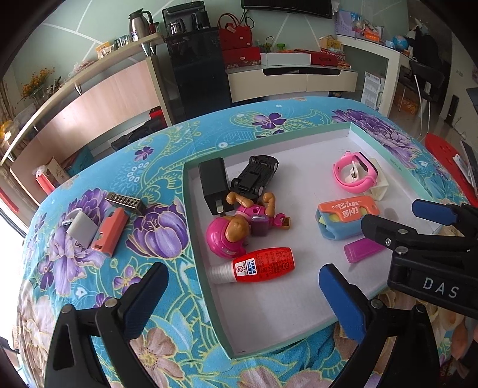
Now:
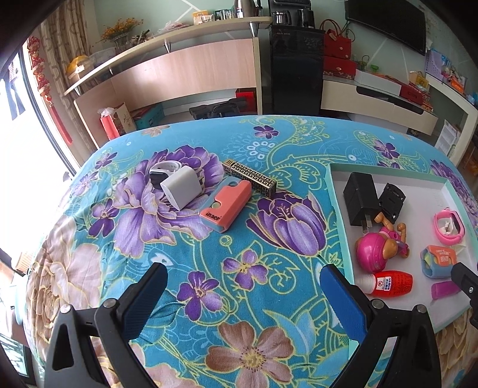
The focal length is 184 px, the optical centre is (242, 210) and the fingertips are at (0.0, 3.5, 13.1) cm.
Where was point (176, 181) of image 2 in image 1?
[74, 227]
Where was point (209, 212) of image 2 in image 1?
[96, 244]
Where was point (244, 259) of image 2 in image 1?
[126, 274]
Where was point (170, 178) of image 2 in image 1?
[71, 226]
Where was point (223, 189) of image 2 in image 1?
[104, 221]
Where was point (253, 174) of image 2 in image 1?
[124, 199]
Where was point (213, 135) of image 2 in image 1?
[105, 173]
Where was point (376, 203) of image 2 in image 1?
[226, 183]
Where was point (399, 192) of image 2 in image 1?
[270, 160]
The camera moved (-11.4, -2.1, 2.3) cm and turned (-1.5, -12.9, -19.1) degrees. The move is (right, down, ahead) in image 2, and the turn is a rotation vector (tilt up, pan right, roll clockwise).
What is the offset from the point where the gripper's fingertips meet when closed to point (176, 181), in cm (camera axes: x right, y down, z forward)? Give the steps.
Same point in image 1: (74, 227)
Lens distortion: too large to triangulate
Depth by eye: about 21.0 cm
Right of the camera: about -8.0 cm
Down from the camera: about -3.5 cm
Offset = (right, down, depth) - fingertips = (-8.0, -3.5, 21.0) - (0.0, 3.5, 13.1) = (-8.0, -7.0, 7.9) cm
Is that point where the fingertips would close? no
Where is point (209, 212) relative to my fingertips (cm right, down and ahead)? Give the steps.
Same point in image 1: (96, 244)
Lens distortion: too large to triangulate
Depth by eye: about 19.7 cm
Right of the camera = (x - centre x) * depth / focal length = (209 - 242) * 19.7 / 184 = -3.5 cm
Down from the camera = (y - centre y) * depth / focal length = (212 - 210) * 19.7 / 184 = 0.2 cm
Offset = (right, down, depth) - fingertips = (-3.5, 0.2, 19.7) - (0.0, 3.5, 13.1) = (-3.5, -3.3, 6.6) cm
Is that point where the fingertips would close? no
